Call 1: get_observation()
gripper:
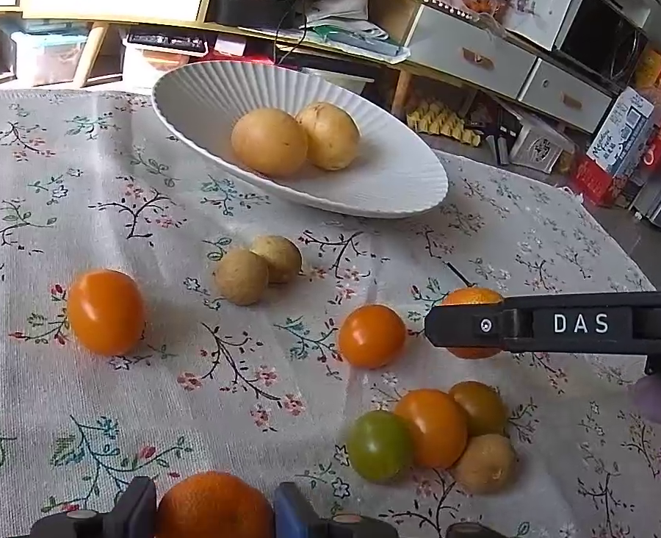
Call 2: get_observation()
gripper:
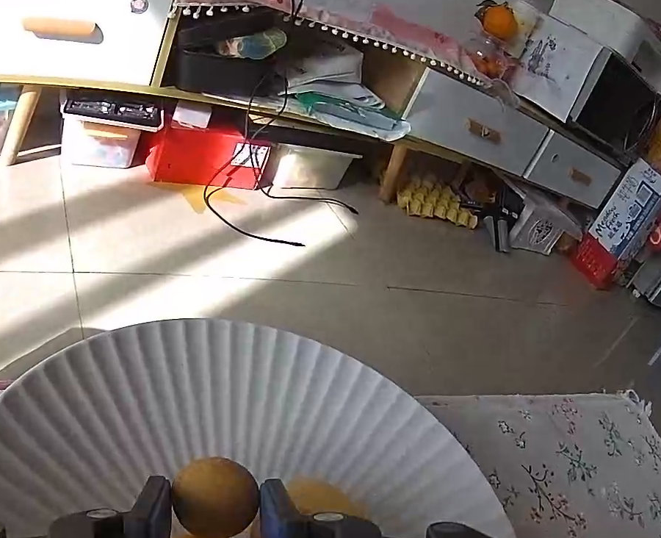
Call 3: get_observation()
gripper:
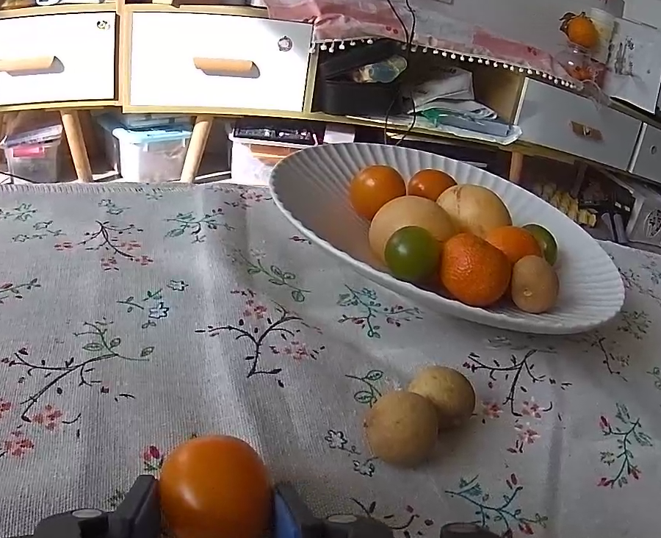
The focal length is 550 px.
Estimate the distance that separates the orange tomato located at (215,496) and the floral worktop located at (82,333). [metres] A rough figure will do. ~0.12 m
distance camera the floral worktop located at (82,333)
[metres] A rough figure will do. ~0.20 m
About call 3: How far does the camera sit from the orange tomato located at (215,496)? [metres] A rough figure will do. ~0.12 m
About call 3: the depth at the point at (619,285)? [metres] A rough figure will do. ~0.28 m
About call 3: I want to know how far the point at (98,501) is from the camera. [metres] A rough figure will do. ~0.14 m
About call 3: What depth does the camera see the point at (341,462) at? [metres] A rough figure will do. ~0.18 m
